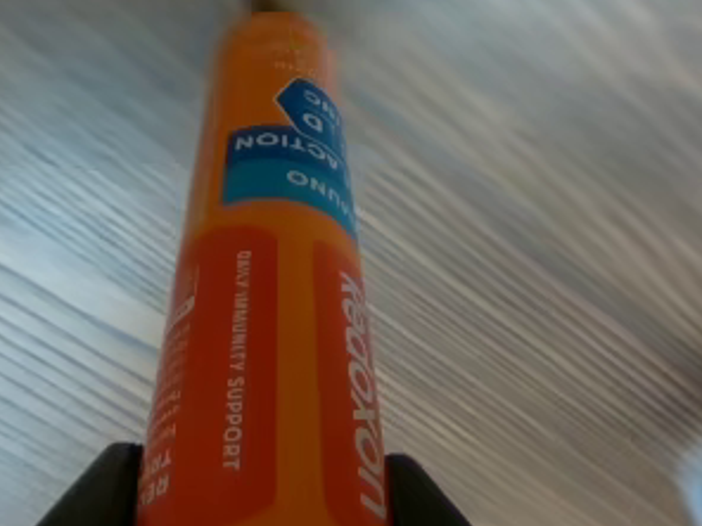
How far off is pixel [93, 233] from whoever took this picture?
Depth: 205 mm.
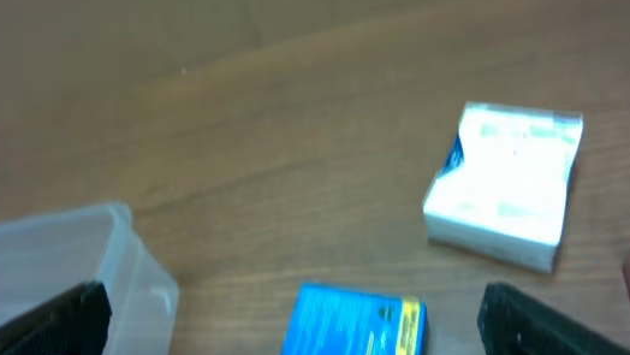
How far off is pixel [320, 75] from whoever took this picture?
Depth: 478 mm.
